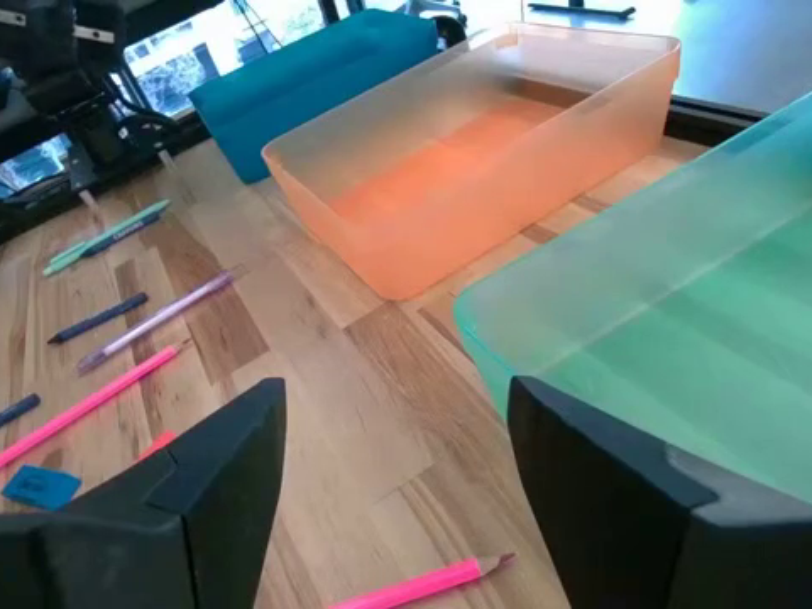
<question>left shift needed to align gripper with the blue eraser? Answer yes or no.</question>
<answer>yes</answer>
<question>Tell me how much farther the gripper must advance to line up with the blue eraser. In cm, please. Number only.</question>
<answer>16.5</answer>
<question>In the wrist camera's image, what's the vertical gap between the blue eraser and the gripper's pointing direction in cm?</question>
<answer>down: 15.7</answer>
